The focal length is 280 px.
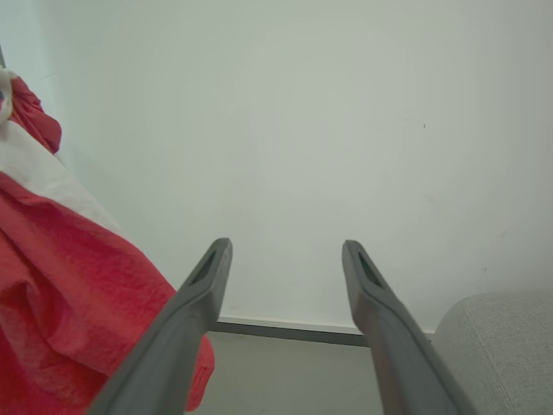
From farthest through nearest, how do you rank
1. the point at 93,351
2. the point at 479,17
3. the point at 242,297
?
the point at 242,297, the point at 479,17, the point at 93,351

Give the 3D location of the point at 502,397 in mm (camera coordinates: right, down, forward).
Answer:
(246, 206, 270)

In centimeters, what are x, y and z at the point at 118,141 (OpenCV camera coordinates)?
(-45.2, -18.8, 84.3)

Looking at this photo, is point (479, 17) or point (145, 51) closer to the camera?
point (479, 17)

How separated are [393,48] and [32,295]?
678 millimetres

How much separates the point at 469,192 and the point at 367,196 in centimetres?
22.2

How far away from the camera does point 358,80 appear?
616mm

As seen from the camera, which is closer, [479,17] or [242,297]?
[479,17]

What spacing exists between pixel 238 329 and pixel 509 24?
3.313 ft

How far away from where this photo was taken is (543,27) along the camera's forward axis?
49.1cm

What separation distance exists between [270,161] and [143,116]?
1.225 ft

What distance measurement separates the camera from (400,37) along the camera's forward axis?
0.572 m

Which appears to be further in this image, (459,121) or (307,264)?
(307,264)

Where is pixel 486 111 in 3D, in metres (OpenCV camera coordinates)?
(0.425, -0.195, 0.556)

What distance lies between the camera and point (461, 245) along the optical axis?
25.06 inches

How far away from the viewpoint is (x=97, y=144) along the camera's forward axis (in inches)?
34.20

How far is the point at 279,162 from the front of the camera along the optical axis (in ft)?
2.355

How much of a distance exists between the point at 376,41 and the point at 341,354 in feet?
2.569

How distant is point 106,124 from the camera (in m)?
0.839

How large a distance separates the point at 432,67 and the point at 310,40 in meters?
0.259

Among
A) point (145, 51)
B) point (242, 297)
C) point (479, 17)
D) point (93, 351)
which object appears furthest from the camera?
point (242, 297)

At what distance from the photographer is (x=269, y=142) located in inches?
28.01

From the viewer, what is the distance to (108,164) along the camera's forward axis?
0.877 metres
